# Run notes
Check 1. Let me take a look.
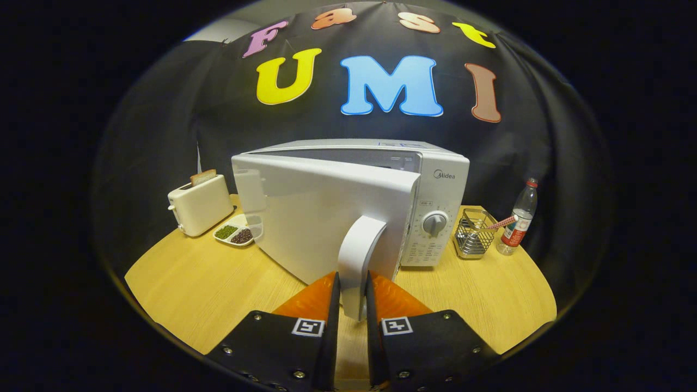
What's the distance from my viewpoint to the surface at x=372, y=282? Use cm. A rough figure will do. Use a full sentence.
The distance between the lens and the surface at x=372, y=282 is 12 centimeters.
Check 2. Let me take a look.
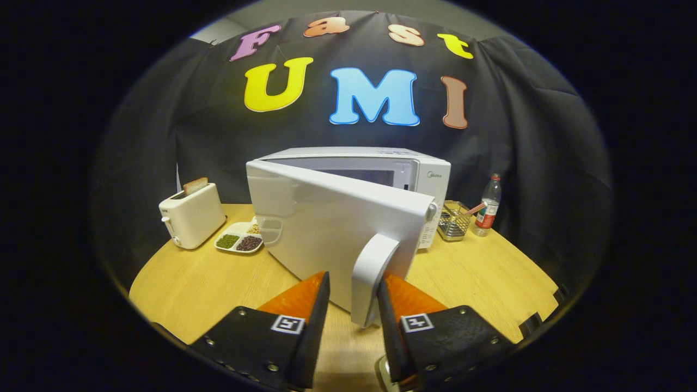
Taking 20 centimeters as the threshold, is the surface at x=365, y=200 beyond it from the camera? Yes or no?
no
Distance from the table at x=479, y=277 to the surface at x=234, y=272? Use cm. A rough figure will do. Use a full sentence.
Between the surface at x=234, y=272 and the table at x=479, y=277, the distance is 55 centimeters.
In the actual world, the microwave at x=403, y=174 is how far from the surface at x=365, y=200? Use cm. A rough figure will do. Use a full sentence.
The microwave at x=403, y=174 and the surface at x=365, y=200 are 21 centimeters apart.
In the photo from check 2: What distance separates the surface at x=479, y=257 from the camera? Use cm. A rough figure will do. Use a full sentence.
The surface at x=479, y=257 appears at a camera distance of 36 centimeters.
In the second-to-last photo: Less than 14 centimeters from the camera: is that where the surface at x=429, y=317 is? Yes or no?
yes
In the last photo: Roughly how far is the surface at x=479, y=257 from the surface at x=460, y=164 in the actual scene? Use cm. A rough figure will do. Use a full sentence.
The direct distance between the surface at x=479, y=257 and the surface at x=460, y=164 works out to 47 centimeters.
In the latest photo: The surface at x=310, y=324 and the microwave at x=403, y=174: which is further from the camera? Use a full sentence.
When the surface at x=310, y=324 and the microwave at x=403, y=174 are compared by camera distance, the farther is the microwave at x=403, y=174.
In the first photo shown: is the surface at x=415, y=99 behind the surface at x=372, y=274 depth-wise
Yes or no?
yes
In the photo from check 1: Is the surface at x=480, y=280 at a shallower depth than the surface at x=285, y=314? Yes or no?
no
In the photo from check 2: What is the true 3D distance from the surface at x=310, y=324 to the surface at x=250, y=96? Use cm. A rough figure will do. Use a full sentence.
As the crow flies, the surface at x=310, y=324 to the surface at x=250, y=96 is 83 centimeters.
